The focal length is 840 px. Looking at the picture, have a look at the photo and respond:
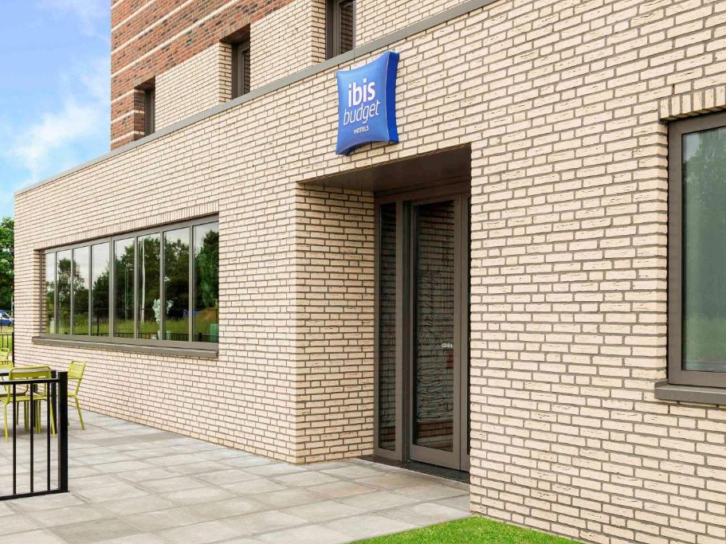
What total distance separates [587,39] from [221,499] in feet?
15.5

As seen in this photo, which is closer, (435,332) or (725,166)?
(725,166)

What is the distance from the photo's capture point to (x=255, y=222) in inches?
385

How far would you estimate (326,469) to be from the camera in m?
8.65

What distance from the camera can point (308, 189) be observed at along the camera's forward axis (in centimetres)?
912

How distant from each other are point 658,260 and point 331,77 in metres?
4.22

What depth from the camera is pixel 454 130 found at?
23.0 feet

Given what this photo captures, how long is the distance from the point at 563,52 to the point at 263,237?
4.54 m

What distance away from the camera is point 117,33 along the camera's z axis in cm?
1642

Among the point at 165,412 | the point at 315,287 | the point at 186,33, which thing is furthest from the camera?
the point at 186,33

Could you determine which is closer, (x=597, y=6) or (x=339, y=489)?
(x=597, y=6)

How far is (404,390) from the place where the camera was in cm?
905

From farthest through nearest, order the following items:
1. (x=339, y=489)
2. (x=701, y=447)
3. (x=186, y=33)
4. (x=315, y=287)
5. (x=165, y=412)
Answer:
(x=186, y=33)
(x=165, y=412)
(x=315, y=287)
(x=339, y=489)
(x=701, y=447)

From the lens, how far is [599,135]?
229 inches

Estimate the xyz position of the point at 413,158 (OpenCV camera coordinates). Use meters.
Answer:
(0.44, -1.01, 7.46)

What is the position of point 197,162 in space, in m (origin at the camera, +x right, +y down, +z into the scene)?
(-2.17, -1.43, 11.00)

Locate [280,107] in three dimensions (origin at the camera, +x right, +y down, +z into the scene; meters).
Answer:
(-0.91, -1.82, 9.31)

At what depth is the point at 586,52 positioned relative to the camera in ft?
19.4

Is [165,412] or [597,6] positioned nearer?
[597,6]

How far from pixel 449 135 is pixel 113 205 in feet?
25.7

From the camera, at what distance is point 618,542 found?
219 inches

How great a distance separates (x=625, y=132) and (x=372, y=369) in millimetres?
4661

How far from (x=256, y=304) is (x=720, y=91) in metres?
5.91
